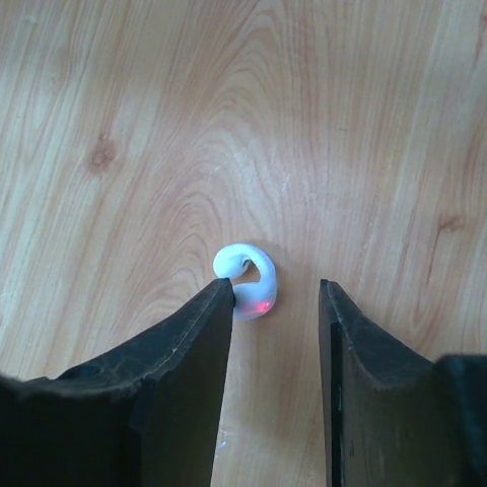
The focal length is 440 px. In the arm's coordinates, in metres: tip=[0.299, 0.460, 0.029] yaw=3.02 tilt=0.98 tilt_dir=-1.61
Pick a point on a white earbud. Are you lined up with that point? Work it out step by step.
White earbud: at (255, 293)
Where the gripper would land if it went straight down: (275, 292)
Error right in the image ≈ -0.007 m
Error up in the image ≈ -0.001 m
Image right, in the arm's axes = (cos(yaw), sin(yaw)) = (cos(3.02), sin(3.02)) = (-0.993, 0.121)
Image up, in the arm's axes = (-sin(yaw), cos(yaw)) = (-0.121, -0.993)
Move = error right · image right + error up · image up = -0.007 · (-0.993, 0.121) + (-0.001) · (-0.121, -0.993) = (0.007, 0.000) m
Target = tip + move = (0.299, 0.460) + (0.007, 0.000) = (0.306, 0.460) m
Length of the move = √(0.007² + 0.000²) = 0.007 m
Lined up (within 0.02 m)? 0.007 < 0.02, so yes
